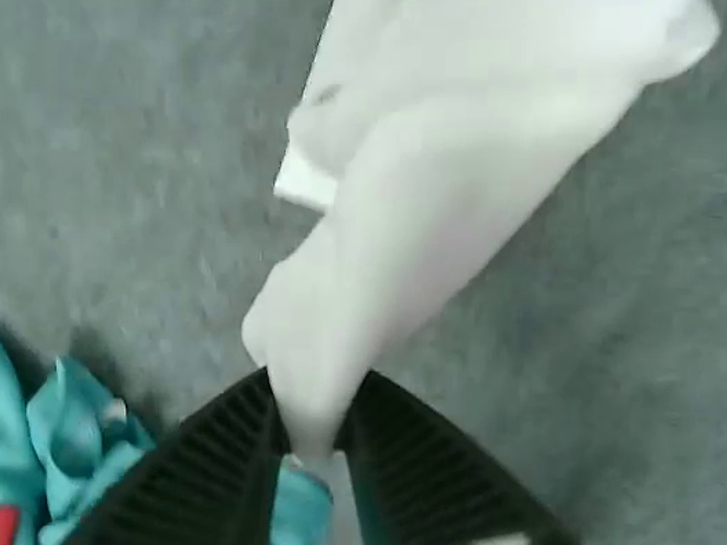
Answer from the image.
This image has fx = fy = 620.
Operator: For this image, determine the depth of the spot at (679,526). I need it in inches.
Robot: 10.3 inches
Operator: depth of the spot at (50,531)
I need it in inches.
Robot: 9.6 inches
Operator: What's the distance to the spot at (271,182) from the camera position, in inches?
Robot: 10.9 inches
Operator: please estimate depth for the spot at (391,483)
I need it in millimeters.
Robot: 96 millimeters
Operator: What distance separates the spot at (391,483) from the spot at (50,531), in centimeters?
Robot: 20.6 centimeters
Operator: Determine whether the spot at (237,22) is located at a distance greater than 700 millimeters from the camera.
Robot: No
